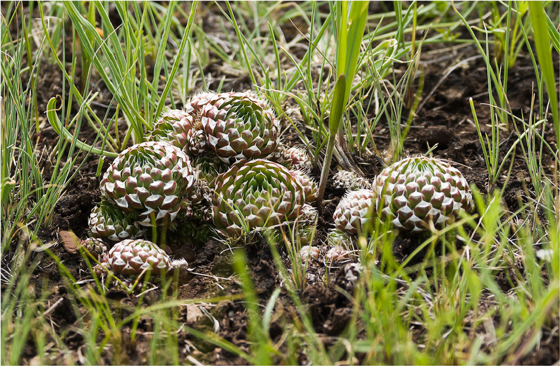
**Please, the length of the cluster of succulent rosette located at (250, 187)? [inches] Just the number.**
7.7

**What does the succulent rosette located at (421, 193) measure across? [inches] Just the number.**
1.9

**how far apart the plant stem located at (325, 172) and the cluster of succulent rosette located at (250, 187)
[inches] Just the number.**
2.0

